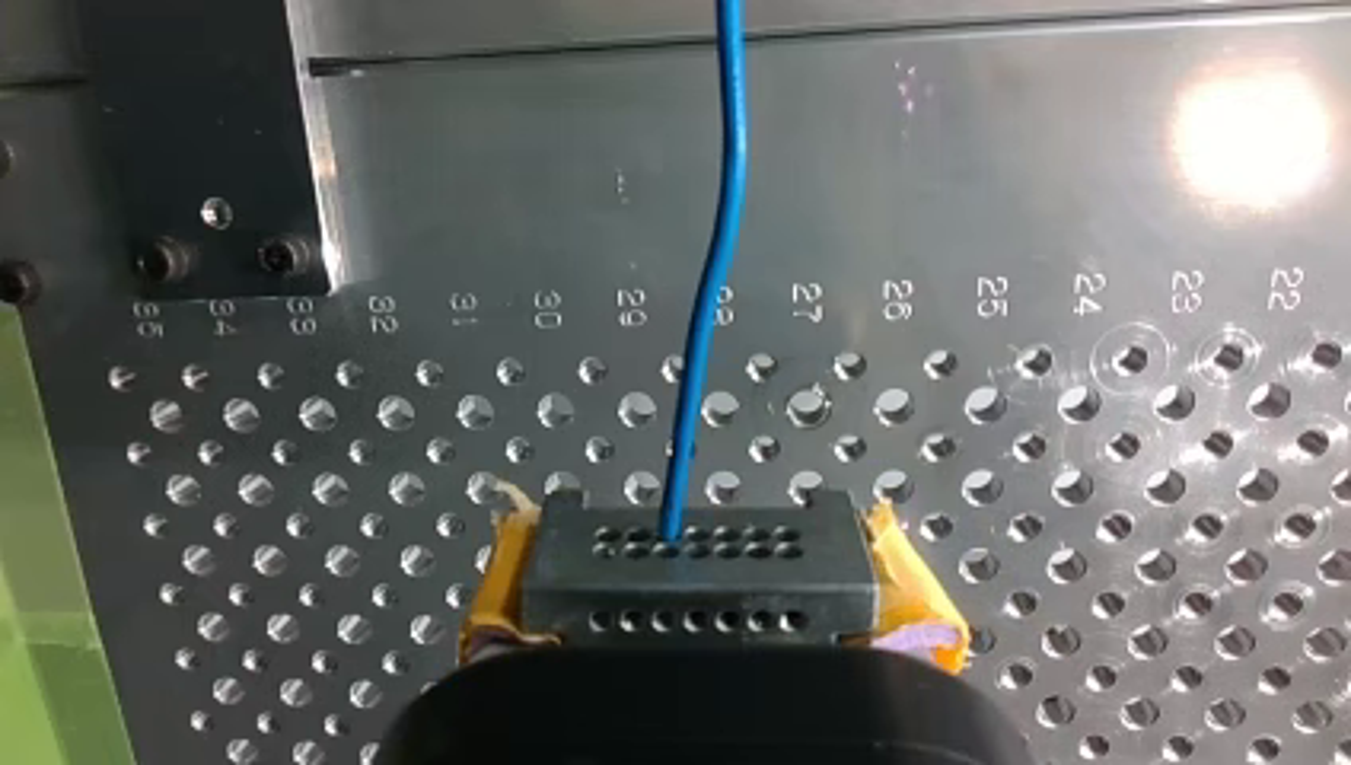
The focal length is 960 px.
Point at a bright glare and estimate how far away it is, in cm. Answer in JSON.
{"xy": [1250, 119], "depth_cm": 19.4}
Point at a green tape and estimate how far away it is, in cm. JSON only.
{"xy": [62, 728], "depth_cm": 27.8}
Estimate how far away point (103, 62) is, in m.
0.214
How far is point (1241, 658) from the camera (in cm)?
23.1
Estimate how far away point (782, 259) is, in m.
0.213
